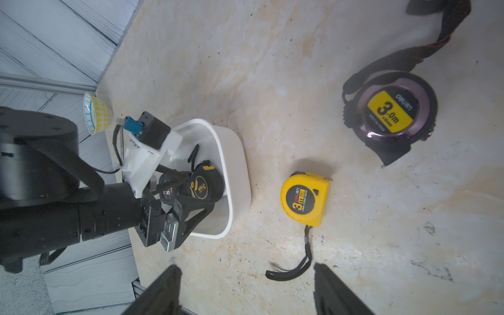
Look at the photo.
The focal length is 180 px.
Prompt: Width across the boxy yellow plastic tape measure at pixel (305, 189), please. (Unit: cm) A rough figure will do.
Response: Approx. 5 centimetres.

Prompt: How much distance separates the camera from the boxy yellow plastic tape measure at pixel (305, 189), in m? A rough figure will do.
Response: Approx. 0.21 metres.

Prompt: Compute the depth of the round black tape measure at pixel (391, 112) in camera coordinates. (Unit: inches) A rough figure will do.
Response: Approx. 6 inches.

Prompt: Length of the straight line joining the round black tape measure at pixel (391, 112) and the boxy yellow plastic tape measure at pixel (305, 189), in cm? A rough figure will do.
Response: Approx. 11 centimetres.

